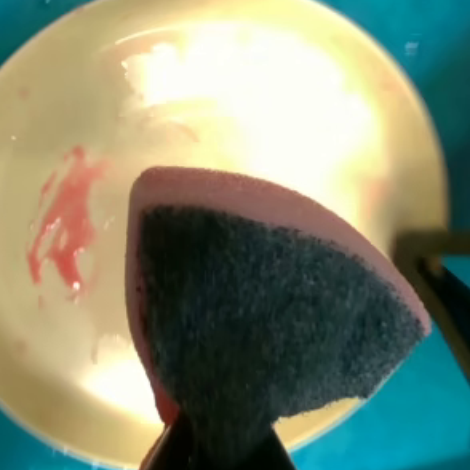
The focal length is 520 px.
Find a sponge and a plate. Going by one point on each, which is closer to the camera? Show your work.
Sponge: at (278, 322), depth: about 7.6 cm
Plate: at (202, 72), depth: about 18.8 cm
Depths: 7.6 < 18.8
Answer: sponge
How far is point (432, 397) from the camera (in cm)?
26.3
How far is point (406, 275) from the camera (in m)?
0.215
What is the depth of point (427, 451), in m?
0.276
